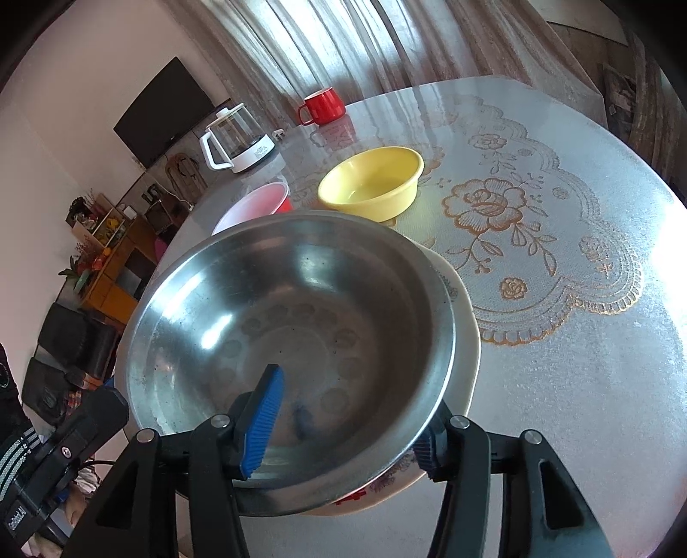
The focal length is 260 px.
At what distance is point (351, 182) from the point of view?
0.932ft

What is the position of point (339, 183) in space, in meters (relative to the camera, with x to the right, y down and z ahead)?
(0.003, -0.132, 0.281)

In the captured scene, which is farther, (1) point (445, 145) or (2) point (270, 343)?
(1) point (445, 145)

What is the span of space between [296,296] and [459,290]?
0.103 meters

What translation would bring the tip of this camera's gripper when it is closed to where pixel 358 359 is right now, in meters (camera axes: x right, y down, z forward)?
(0.011, -0.004, 0.016)

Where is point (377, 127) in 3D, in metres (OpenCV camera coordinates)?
(0.072, -0.314, 0.405)

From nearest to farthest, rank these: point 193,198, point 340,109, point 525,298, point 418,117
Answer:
1. point 525,298
2. point 418,117
3. point 340,109
4. point 193,198

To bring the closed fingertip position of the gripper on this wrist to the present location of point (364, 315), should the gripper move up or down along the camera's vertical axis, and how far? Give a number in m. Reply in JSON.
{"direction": "up", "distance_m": 0.028}

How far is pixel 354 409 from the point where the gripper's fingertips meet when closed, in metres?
0.022

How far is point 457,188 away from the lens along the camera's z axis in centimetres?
23.2

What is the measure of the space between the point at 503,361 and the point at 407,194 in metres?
0.168

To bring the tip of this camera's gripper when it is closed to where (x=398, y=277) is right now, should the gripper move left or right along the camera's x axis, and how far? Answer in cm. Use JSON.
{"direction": "right", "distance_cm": 3.1}

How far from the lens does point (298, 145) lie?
1.685 ft

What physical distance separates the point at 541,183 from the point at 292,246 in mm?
251

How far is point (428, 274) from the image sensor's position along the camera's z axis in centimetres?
12.2

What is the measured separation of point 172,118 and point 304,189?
6.590ft

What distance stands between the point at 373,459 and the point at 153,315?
0.164 meters

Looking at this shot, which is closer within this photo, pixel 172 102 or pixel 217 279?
pixel 217 279

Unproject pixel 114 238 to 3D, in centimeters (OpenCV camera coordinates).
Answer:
(-229.5, -63.5, 195.3)

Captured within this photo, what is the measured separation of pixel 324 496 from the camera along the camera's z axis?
0.067m

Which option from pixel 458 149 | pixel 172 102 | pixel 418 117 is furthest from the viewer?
pixel 172 102

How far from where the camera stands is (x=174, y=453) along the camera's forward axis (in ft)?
0.202

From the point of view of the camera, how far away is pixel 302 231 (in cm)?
16.7

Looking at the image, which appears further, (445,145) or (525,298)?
(445,145)

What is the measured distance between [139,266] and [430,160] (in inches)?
117.83

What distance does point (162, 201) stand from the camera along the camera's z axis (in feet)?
6.336

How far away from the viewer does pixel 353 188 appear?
0.285 m
